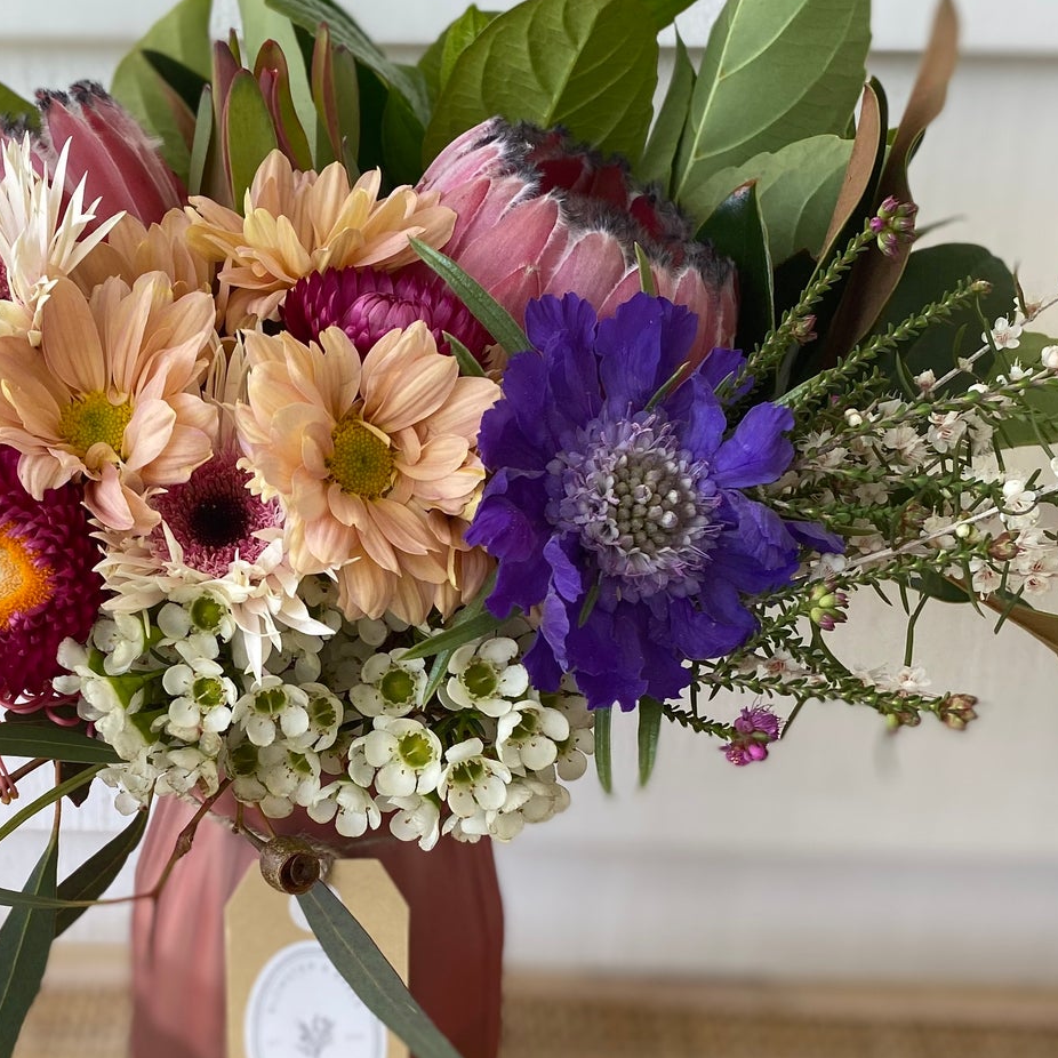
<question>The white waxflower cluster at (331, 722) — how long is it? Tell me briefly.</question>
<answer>Maybe 10.6 centimetres.</answer>
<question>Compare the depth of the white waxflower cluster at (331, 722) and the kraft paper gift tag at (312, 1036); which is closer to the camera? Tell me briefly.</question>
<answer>Looks like the white waxflower cluster.</answer>
